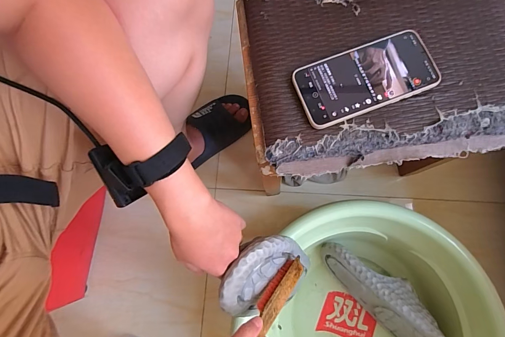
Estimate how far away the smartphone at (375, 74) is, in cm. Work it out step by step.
Edges: (301, 104), (431, 56)
Real size parallel to the image plane ≈ 16.6 cm
Size in pixels = √((431 − 301)² + (104 − 56)²) = 139 px
Focal length ≈ 300 px
Depth = focal length × real size ÷ size in pixels = 300 × 16.6 ÷ 139 = 35.8 cm
